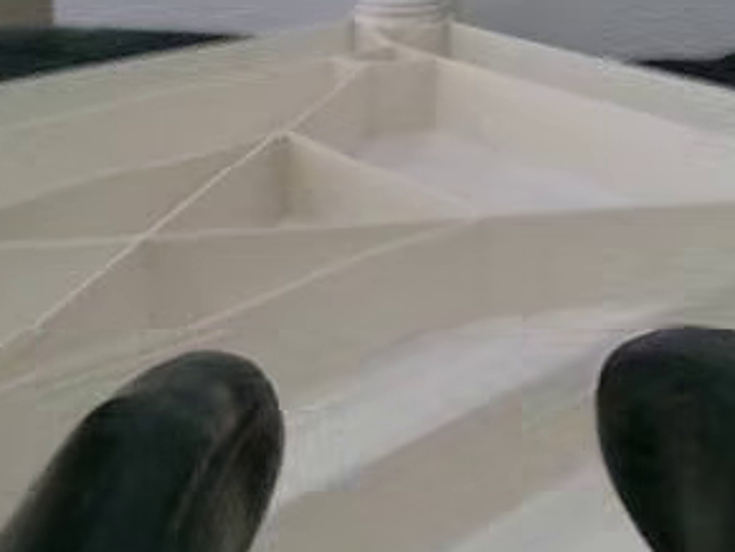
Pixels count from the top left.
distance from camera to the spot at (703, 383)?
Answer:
8.4 centimeters
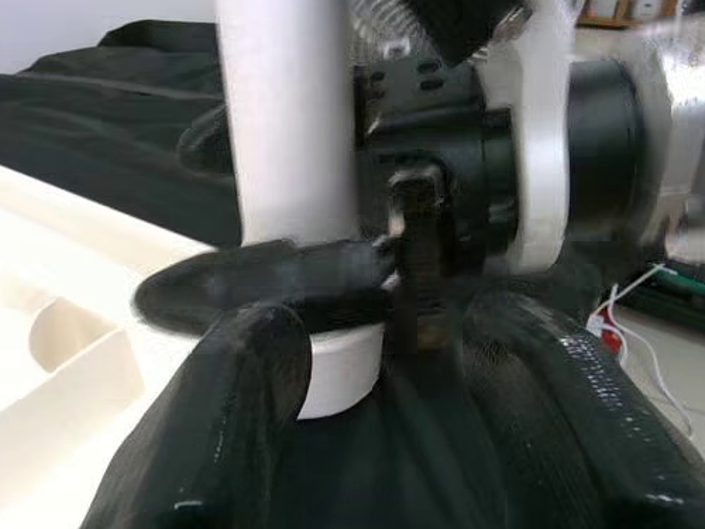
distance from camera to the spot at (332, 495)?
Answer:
17.9 centimeters
